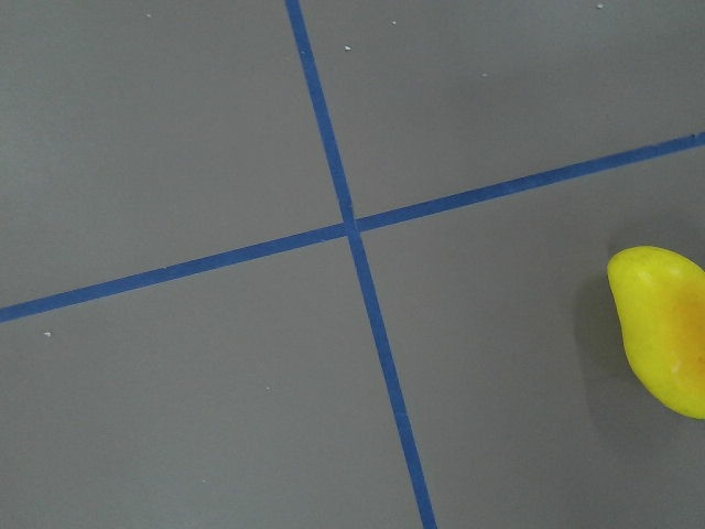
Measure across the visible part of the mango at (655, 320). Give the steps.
Real size: about 10.7 cm
Edges: (655, 247), (655, 398)
Size in the image = 398 - 247 = 151 px
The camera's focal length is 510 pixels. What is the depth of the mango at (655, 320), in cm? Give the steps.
Distance from the camera = focal length * real size / size in the image = 510 * 10.7 / 151 = 36.1 cm
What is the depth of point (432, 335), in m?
0.388
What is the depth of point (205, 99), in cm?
38.8
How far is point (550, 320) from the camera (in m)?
0.390
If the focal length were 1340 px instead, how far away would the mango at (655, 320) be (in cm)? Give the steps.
Distance from the camera = focal length * real size / size in the image = 1340 * 10.7 / 151 = 95.0 cm
